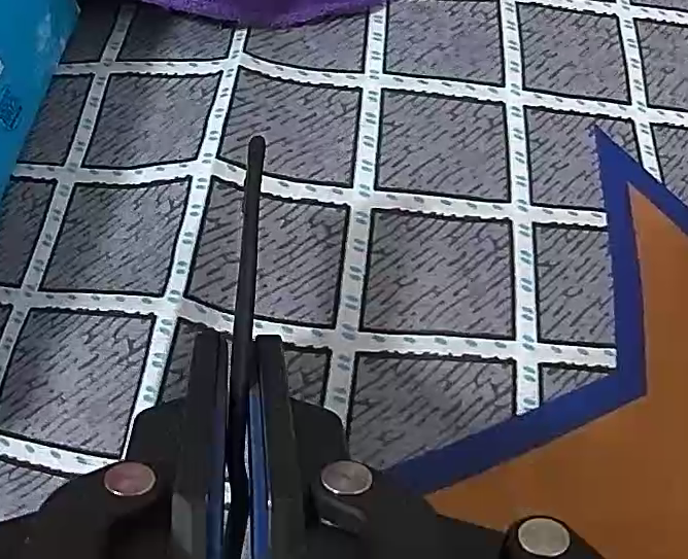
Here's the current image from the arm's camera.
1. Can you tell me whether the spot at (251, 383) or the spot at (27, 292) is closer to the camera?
The spot at (251, 383)
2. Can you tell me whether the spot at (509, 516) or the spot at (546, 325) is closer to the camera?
The spot at (509, 516)
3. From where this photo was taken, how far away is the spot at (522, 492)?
13.1 centimeters
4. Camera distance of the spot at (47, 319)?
14.5 centimeters
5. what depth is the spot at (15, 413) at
13.4 centimeters
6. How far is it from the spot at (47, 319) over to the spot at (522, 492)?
11.9 centimeters
